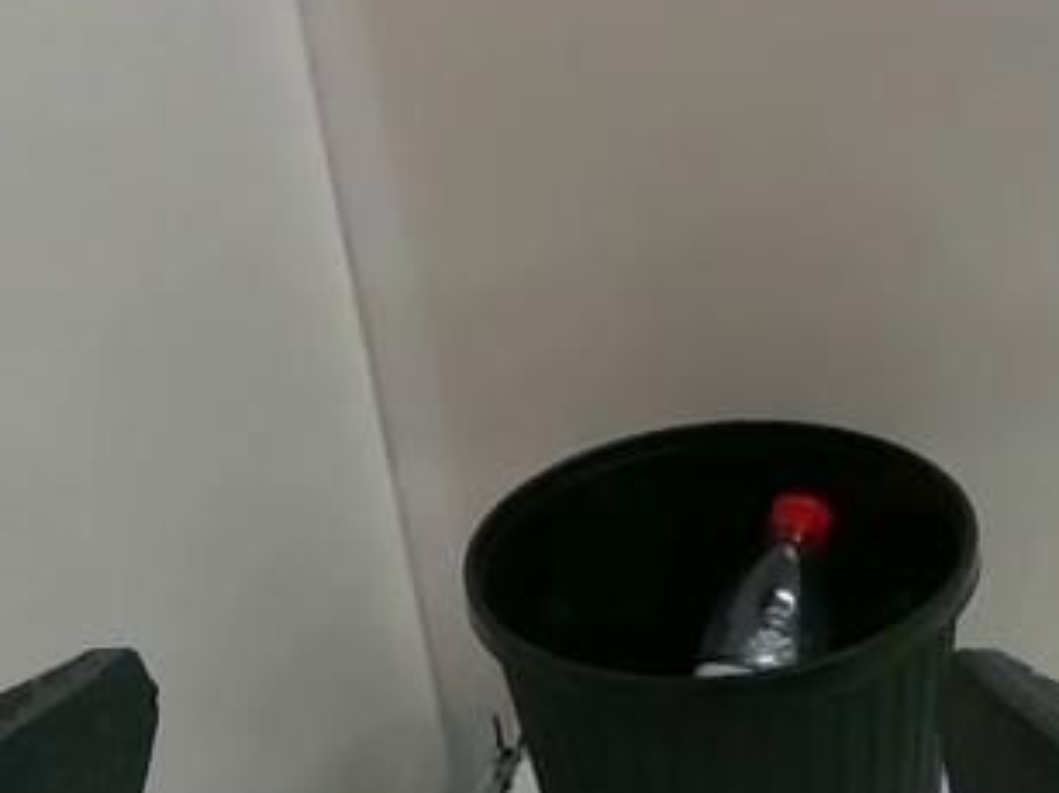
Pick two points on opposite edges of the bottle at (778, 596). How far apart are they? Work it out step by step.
True size ≈ 4.6 cm
Endpoints: (741, 578), (822, 618)
Size in the image = sqrt((822 - 741)^2 + (618 - 578)^2) = 90 px
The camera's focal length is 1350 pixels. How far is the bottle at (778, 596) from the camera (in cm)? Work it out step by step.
Depth = focal length * true size / size in the image = 1350 * 4.6 / 90 = 69.0 cm
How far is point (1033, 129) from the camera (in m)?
0.700
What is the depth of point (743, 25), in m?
0.705
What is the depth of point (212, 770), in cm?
64.5
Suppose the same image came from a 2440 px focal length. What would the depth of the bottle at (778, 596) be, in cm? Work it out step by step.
Depth = focal length * true size / size in the image = 2440 * 4.6 / 90 = 124.7 cm
